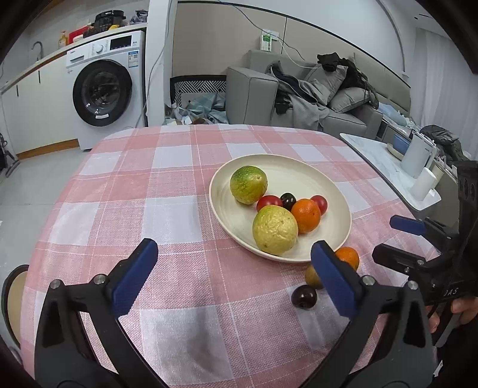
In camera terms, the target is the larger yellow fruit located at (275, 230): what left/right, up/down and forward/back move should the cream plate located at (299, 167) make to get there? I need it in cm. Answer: 7.3 left / 7.3 down / 13.7 back
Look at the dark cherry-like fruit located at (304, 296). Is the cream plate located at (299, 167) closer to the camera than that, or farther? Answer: farther
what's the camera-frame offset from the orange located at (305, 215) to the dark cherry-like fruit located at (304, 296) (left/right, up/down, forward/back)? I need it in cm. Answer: 1.7 left / 6.7 down / 5.7 back
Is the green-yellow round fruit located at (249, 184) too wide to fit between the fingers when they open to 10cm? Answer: No.
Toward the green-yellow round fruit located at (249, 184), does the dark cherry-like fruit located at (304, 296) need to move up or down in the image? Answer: up
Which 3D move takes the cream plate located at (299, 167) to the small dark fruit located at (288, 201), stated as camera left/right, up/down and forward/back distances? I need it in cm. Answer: 4.2 left / 5.1 down / 7.5 back
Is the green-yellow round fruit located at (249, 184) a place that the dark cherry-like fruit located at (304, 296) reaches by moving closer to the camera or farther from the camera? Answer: farther
